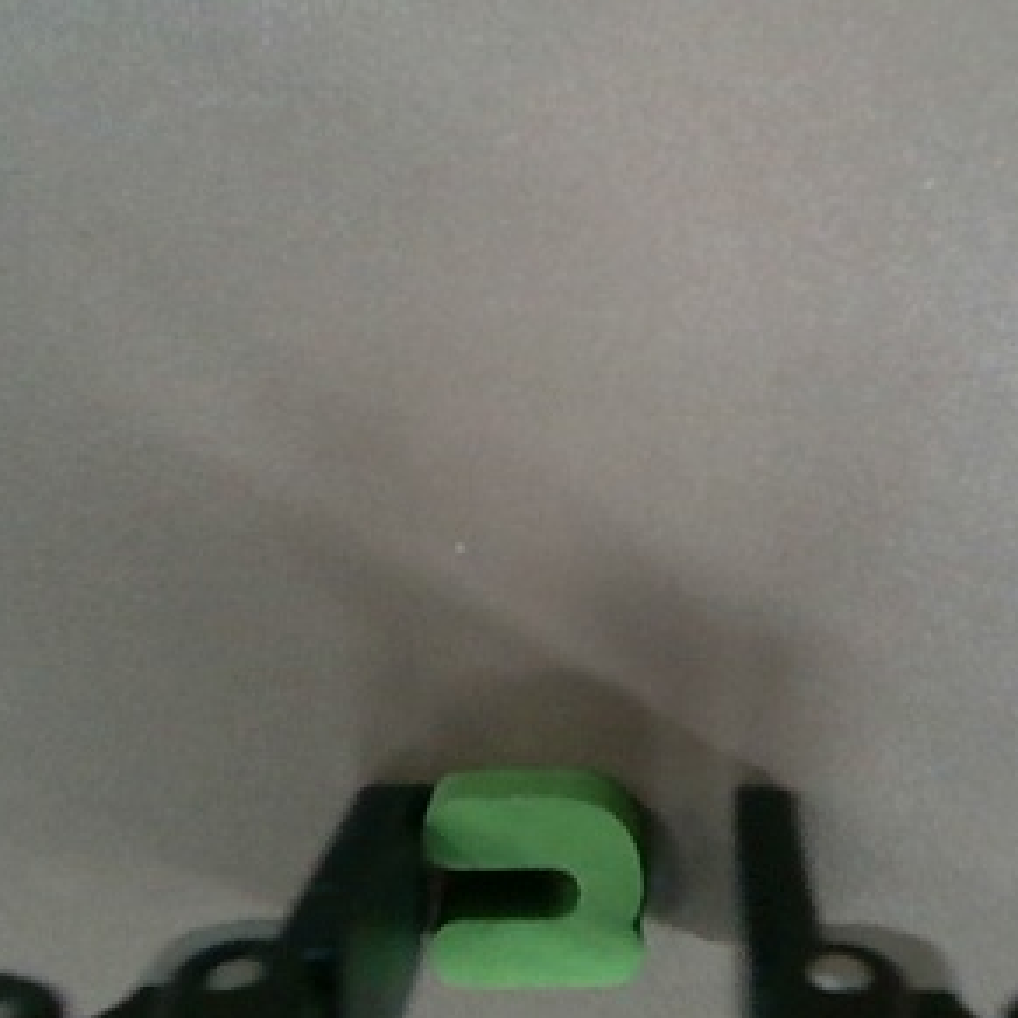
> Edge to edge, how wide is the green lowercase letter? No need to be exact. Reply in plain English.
Width-wise, the green lowercase letter comes in at 1 inch.
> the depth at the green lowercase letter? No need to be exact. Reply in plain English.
Measured from the camera, the green lowercase letter is 6 inches away.
